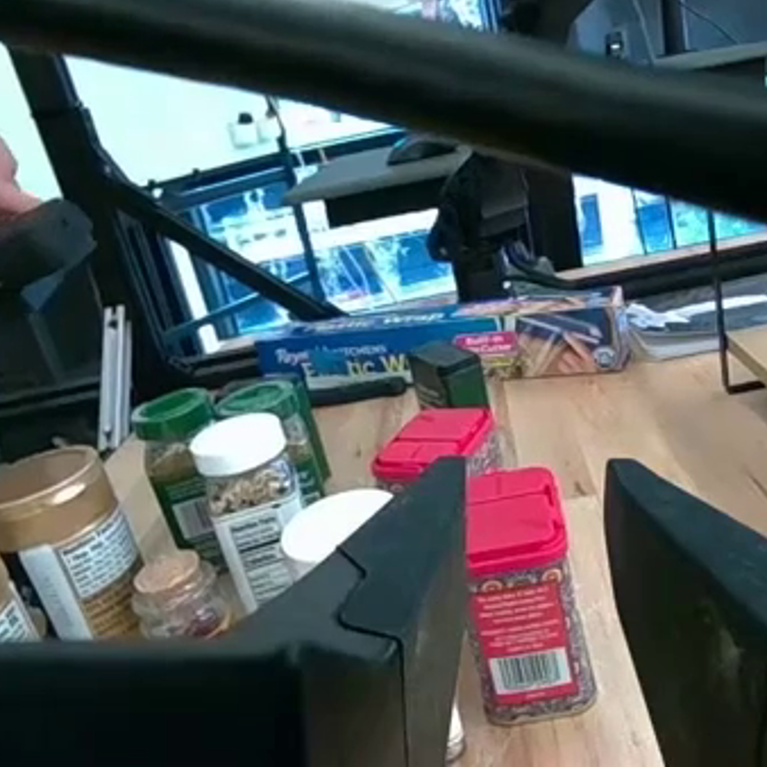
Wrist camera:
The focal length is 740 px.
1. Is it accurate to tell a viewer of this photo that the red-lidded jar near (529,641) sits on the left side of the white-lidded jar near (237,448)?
no
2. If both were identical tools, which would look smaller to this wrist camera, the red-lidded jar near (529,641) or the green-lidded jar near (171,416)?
the green-lidded jar
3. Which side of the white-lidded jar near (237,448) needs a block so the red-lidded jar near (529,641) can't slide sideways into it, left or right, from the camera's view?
right
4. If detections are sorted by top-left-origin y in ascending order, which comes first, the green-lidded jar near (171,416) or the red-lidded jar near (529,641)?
the green-lidded jar
